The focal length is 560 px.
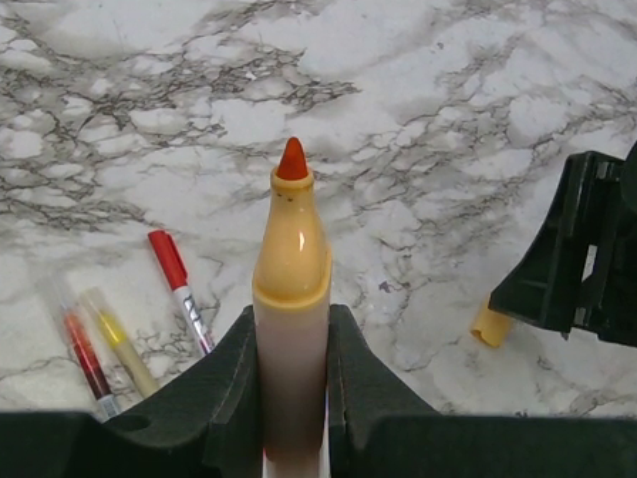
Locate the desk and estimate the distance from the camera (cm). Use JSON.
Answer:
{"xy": [462, 27], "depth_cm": 52.9}

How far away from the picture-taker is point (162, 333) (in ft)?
1.164

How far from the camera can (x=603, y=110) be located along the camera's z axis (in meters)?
0.541

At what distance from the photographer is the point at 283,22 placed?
475 mm

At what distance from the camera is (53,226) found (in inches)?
14.21

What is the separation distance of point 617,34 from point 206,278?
0.512 meters

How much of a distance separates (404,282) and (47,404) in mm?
248

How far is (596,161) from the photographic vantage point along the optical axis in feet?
0.987

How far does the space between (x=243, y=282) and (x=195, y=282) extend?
0.106ft

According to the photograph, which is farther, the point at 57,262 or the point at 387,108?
the point at 387,108

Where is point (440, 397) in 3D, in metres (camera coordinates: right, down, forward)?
(0.085, 0.111, 0.388)

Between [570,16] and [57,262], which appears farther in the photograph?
[570,16]

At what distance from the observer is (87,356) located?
0.331 meters

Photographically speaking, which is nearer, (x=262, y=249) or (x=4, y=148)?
(x=262, y=249)

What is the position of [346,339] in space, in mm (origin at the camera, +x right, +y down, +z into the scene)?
(6, 20, 114)

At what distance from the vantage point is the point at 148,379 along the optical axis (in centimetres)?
33.8

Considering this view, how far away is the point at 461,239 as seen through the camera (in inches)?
17.35

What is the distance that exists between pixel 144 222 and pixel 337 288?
141 millimetres

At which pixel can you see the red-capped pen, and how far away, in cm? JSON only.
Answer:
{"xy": [185, 298], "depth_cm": 36.1}
